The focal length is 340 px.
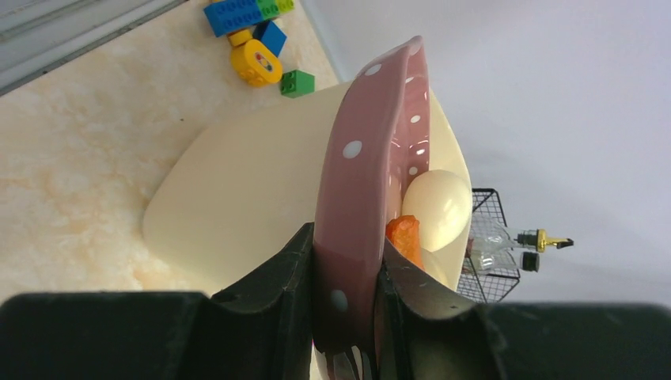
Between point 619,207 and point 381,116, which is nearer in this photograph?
point 381,116

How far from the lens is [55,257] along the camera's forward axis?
30.2cm

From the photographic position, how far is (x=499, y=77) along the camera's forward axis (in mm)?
511

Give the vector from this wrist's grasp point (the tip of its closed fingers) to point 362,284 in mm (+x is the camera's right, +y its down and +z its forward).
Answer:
(6, 9, -48)

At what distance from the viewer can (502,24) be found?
18.07 inches

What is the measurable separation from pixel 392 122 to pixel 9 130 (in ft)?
1.11

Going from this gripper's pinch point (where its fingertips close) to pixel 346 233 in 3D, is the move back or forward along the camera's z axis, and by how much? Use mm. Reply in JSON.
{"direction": "back", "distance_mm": 44}

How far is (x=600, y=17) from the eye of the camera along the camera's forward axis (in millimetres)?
407

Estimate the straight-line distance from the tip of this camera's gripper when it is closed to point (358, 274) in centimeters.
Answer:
4.8

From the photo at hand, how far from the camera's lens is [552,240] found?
49.3cm

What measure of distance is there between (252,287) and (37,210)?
1.055ft

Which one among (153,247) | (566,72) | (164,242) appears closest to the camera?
(164,242)

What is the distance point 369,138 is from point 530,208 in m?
0.66

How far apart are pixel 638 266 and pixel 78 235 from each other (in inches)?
34.25

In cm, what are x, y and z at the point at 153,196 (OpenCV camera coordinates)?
(-20.2, 0.7, 36.5)

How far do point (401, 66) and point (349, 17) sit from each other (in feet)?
1.60

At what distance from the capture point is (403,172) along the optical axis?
9.59 inches

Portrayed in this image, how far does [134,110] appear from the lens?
353 mm

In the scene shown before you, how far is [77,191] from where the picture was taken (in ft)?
1.03

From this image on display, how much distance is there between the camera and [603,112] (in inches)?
18.83

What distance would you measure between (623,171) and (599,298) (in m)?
0.36

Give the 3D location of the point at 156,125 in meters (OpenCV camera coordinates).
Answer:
(-0.201, -0.070, 0.369)

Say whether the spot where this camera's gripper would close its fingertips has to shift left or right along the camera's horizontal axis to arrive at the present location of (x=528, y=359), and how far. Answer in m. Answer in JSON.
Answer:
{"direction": "right", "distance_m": 0.016}

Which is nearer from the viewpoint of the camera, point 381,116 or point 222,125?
point 381,116

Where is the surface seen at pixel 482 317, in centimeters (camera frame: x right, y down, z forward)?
(1.4, 1.2, 3.3)

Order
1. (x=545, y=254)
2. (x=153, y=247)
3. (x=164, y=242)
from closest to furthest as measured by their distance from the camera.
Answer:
1. (x=164, y=242)
2. (x=153, y=247)
3. (x=545, y=254)

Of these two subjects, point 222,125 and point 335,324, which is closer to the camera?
point 335,324
